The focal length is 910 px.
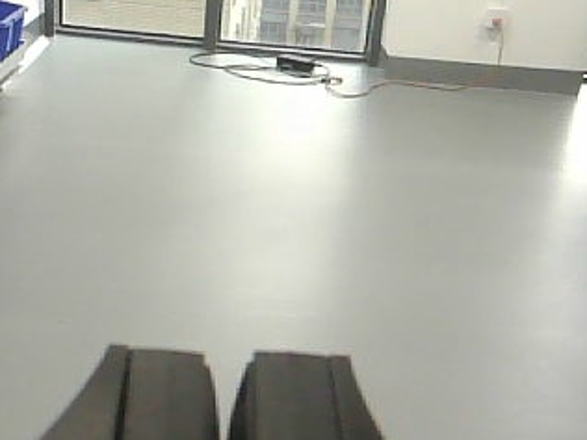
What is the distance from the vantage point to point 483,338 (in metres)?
2.05

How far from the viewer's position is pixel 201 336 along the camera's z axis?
6.287 ft

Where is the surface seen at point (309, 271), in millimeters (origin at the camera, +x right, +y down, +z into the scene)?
(40, 128, 2269)

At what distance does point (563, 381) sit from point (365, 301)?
457 mm

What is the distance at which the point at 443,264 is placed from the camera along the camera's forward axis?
2.39m

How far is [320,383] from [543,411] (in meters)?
1.80

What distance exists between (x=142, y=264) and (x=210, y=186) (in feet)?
1.94

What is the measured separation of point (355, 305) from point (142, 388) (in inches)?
79.76

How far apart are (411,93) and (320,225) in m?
1.63

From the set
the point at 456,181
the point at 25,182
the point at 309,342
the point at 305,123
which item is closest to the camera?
the point at 309,342

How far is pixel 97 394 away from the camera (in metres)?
0.11

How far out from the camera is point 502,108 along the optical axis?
3.92 metres

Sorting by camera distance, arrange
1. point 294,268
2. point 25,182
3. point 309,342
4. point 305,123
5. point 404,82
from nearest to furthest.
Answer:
1. point 309,342
2. point 294,268
3. point 25,182
4. point 305,123
5. point 404,82

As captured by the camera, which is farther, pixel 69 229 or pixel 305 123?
pixel 305 123

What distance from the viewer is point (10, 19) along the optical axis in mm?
2962

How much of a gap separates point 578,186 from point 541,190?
0.511 feet

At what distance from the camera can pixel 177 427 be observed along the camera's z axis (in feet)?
0.35

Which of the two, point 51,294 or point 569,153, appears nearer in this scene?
point 51,294

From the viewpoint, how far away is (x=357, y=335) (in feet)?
6.58

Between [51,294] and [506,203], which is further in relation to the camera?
[506,203]

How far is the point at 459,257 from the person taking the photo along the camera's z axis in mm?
2453

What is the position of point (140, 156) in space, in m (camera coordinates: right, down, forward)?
(-0.486, -0.202, 2.908)

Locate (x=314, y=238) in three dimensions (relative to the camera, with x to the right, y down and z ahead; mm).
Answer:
(58, 50, 2459)
